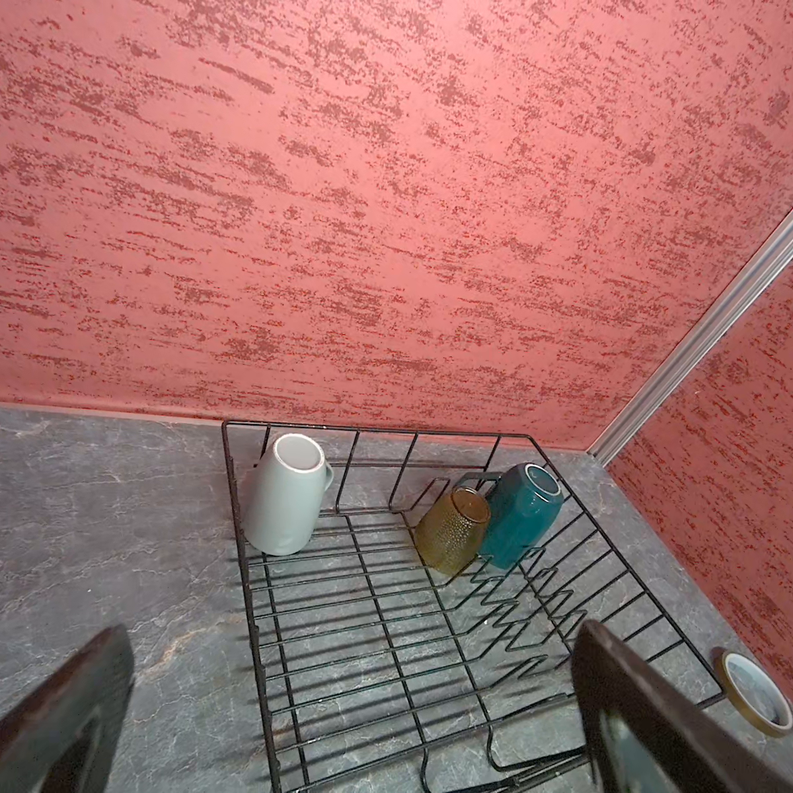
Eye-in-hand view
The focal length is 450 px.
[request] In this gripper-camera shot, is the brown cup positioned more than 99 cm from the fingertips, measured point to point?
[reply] no
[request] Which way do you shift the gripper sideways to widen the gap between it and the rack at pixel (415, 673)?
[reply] left
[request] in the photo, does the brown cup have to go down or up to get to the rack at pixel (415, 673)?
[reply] down
